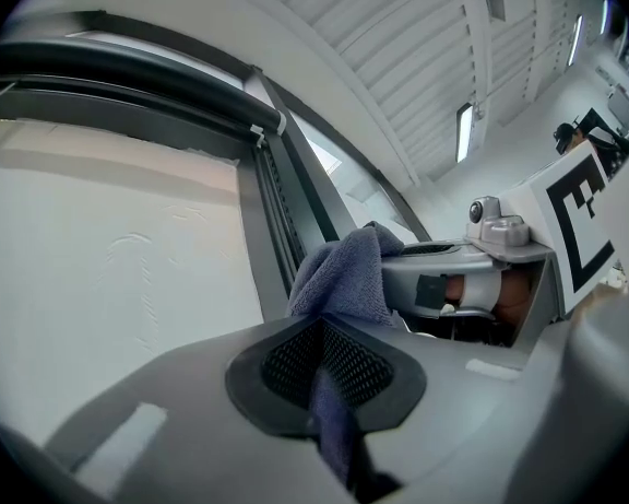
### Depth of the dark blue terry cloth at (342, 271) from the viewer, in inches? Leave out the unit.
4.1

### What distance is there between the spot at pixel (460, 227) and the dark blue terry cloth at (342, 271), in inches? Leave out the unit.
123.8

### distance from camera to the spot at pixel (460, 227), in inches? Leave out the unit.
84.3

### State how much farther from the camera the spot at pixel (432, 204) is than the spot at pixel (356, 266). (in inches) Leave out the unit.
89.9

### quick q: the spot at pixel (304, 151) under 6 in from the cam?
no

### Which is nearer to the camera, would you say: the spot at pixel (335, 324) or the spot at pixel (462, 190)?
spot at pixel (335, 324)

